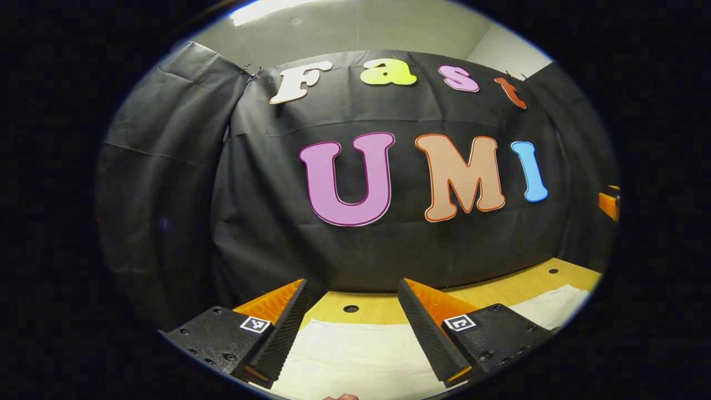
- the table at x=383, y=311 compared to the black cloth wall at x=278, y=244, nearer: the table
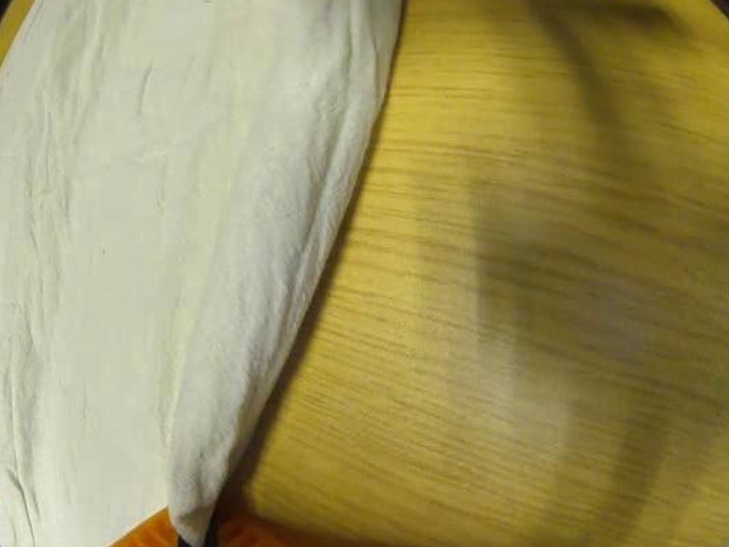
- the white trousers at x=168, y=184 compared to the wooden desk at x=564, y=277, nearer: the wooden desk
